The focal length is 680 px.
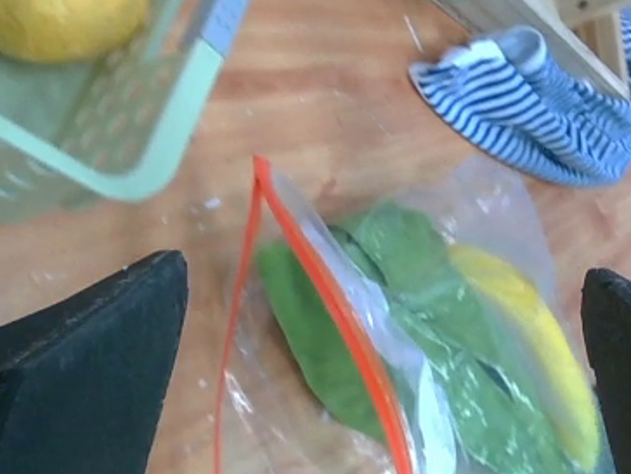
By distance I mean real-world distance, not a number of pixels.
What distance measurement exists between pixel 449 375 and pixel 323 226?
108mm

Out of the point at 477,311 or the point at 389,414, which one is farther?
the point at 477,311

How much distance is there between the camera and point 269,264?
0.293 metres

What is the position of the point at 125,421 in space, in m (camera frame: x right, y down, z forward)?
(-0.032, 0.031, 0.123)

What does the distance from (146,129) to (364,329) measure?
10.1 centimetres

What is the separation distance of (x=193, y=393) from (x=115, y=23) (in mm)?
148

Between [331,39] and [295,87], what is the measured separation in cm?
5.0

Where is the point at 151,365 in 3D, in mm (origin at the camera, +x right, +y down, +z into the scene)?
(-31, 24, 134)

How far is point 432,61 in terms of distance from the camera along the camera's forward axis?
0.463 m

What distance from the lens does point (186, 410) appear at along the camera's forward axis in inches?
11.19

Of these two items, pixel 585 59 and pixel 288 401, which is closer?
pixel 288 401

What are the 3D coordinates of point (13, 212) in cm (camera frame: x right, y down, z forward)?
(-9.8, -0.8, 22.9)

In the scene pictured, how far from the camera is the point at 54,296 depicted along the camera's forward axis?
0.256 m

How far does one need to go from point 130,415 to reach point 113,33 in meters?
0.162

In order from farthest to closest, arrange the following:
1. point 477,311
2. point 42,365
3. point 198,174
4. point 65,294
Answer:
point 477,311, point 198,174, point 65,294, point 42,365

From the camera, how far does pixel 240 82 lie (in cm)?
33.7

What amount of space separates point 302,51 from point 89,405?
29.7 cm

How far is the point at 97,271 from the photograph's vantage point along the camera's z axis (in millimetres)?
269

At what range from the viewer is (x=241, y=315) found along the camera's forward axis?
0.311 metres

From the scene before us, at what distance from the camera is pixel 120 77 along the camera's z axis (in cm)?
24.8

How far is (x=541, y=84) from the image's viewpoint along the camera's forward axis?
1.592ft

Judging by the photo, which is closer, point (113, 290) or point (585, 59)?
point (113, 290)

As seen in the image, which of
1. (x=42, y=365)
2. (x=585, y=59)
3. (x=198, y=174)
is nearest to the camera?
(x=42, y=365)
